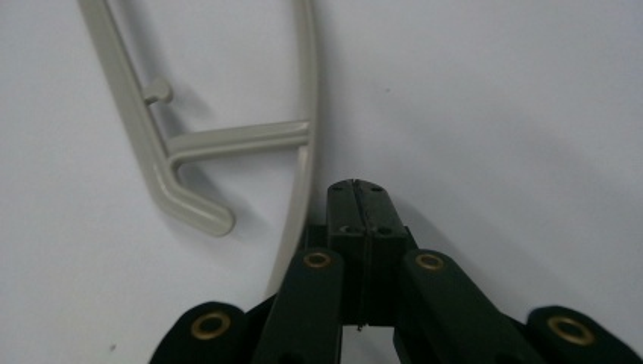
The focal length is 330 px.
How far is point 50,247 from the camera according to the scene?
4.77 inches

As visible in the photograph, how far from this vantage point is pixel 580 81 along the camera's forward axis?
13.3 centimetres

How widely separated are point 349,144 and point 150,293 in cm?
8.9

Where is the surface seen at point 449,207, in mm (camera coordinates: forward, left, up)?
(118, -46, -9)

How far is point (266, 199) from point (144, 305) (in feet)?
0.179

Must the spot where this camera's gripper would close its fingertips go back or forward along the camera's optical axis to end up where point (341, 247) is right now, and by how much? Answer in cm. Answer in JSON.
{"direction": "back", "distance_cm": 3.8}

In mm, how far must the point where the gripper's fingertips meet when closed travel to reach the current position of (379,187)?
13

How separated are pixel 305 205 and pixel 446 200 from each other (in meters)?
0.051

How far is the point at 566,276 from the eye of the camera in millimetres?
108

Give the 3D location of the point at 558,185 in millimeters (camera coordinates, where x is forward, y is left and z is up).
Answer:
(119, -86, -1)

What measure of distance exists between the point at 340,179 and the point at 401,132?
31 millimetres

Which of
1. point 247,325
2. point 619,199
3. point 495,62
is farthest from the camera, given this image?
point 495,62

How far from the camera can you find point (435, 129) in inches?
5.07

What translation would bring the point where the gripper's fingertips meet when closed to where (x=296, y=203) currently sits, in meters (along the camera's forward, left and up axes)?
(0.008, 0.018, -0.002)

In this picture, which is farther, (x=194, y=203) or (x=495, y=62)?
(x=495, y=62)

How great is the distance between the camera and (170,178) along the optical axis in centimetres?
11.9

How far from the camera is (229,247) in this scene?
0.386ft

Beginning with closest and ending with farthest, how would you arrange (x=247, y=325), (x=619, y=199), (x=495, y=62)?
1. (x=247, y=325)
2. (x=619, y=199)
3. (x=495, y=62)

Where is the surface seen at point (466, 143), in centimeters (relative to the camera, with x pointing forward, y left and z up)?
(12.6, -5.6, 1.5)

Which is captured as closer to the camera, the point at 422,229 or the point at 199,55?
the point at 422,229

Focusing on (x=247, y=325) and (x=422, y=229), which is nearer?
(x=247, y=325)

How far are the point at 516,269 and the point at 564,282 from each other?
0.61 inches

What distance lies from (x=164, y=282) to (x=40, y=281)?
0.046 metres

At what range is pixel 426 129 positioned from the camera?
5.08 inches

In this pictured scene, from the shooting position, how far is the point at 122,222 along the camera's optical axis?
0.123 meters

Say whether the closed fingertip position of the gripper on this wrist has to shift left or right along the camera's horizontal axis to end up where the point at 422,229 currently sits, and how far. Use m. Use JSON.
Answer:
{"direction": "right", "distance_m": 0.027}

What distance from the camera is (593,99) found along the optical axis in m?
0.130
